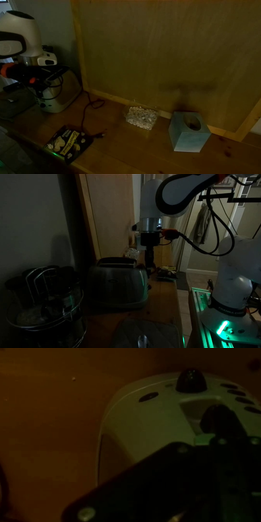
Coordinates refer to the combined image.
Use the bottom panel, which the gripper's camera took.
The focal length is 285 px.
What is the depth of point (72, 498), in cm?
32.2
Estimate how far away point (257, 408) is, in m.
0.214
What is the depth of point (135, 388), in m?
0.271
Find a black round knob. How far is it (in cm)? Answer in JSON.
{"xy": [191, 382], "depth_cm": 23.4}
